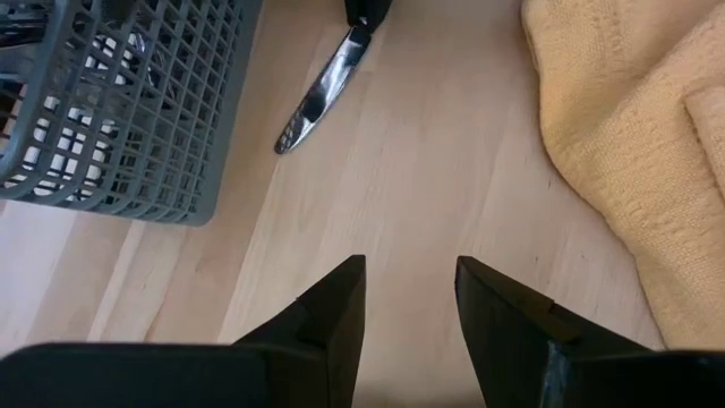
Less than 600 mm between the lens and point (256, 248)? yes
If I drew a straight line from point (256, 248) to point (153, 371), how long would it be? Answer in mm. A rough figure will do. About 218 mm.
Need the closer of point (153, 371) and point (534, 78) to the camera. Point (153, 371) is in front.
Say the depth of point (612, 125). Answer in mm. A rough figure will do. Somewhere near 201 mm.
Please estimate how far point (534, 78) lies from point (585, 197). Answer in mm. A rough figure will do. Straight line: 83 mm.
